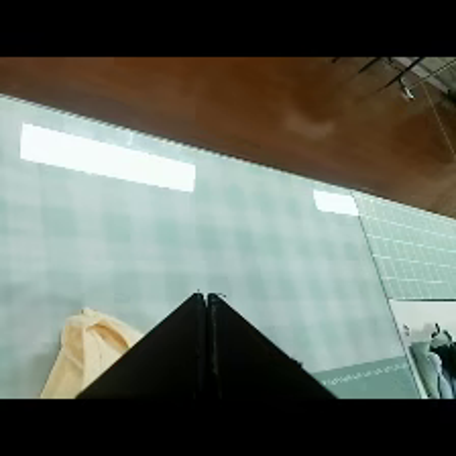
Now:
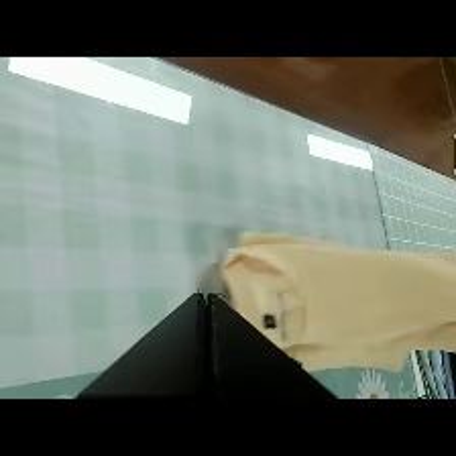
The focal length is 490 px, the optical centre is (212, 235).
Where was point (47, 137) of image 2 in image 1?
[39, 207]
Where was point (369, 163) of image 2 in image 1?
[354, 208]
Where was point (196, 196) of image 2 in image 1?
[180, 249]
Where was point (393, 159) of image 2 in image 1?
[378, 202]
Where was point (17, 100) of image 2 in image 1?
[12, 179]
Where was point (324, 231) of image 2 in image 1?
[312, 274]
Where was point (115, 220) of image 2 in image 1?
[103, 275]
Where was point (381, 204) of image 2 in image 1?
[370, 246]
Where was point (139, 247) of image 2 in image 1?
[127, 298]
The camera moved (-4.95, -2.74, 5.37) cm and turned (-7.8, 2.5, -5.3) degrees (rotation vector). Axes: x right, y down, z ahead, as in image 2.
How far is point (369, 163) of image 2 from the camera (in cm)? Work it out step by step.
In image 1: (354, 208)
Lens distortion: small
With the camera's turn undone = (354, 208) rotated by (7.8, -2.5, 5.3) degrees = (338, 153)
Disparity in x = 338 - 369 = -31 px
Pixels from centre = 338 - 212 = 126 px
Depth = (focal length * move right - pixels from centre * move ahead) / disparity = (490 * (-4.95) - 126 * 5.37) / (-31) = (-2425.5 - 676.62) / (-31) = -3102.12 / (-31) = 100.1 cm
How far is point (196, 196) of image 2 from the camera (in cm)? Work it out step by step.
In image 1: (180, 249)
Lens distortion: small
With the camera's turn undone = (180, 249) rotated by (7.8, -2.5, 5.3) degrees = (160, 178)
Disparity in x = 160 - 196 = -36 px
Pixels from centre = 160 - 212 = -52 px
Depth = (focal length * move right - pixels from centre * move ahead) / disparity = (490 * (-4.95) - (-52) * 5.37) / (-36) = (-2425.5 - (-279.24)) / (-36) = -2146.26 / (-36) = 59.6 cm
